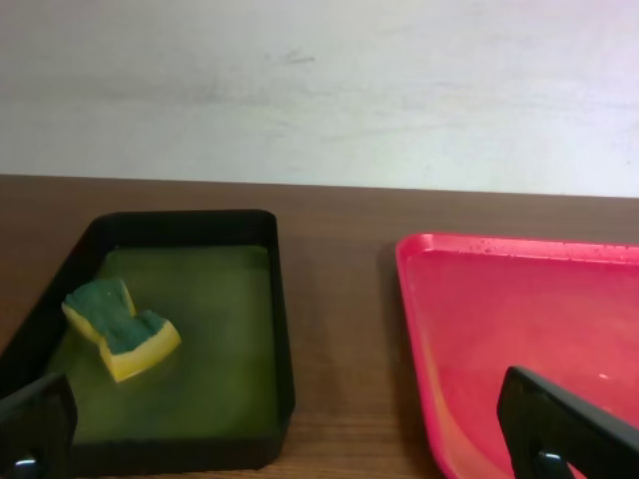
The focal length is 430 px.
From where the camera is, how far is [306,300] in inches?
15.48

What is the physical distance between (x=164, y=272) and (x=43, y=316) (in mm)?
124

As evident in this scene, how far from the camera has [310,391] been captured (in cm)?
30.4

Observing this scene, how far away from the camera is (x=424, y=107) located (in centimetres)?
57.1

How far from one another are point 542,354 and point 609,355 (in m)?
0.05

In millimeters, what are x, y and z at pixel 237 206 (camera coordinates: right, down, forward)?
(-106, -42, 550)

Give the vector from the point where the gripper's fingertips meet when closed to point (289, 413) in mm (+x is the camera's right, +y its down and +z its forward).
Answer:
(-10, 66, 151)

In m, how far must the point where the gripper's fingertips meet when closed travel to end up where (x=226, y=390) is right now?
0.22

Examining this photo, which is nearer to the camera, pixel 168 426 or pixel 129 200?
pixel 168 426

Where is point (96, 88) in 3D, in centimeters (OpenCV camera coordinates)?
(-29.7, -20.1, 55.3)

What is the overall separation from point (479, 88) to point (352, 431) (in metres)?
0.46

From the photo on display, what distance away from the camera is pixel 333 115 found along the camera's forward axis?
57.5 centimetres

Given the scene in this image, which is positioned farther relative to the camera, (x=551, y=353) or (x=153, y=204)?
(x=153, y=204)

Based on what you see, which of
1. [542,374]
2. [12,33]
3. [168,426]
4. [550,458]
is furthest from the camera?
[12,33]

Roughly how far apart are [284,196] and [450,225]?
0.22 metres

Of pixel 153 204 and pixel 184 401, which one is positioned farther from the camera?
pixel 153 204

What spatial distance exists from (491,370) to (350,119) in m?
0.37

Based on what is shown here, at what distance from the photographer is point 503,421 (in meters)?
0.10

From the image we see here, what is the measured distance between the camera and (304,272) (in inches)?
16.99

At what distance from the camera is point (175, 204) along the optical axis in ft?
1.80

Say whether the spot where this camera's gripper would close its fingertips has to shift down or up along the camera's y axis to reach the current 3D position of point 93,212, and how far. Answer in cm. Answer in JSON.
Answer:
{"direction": "up", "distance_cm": 6.8}

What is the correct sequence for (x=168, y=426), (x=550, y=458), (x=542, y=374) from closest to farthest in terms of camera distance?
(x=550, y=458) → (x=168, y=426) → (x=542, y=374)

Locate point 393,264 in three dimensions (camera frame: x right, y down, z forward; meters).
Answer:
(0.075, 0.025, 0.452)

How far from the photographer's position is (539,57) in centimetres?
54.3

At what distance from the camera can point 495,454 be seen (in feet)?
0.89

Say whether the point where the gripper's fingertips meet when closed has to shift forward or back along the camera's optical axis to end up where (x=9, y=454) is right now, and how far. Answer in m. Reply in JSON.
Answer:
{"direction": "back", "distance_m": 0.024}

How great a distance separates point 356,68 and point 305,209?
0.617 feet
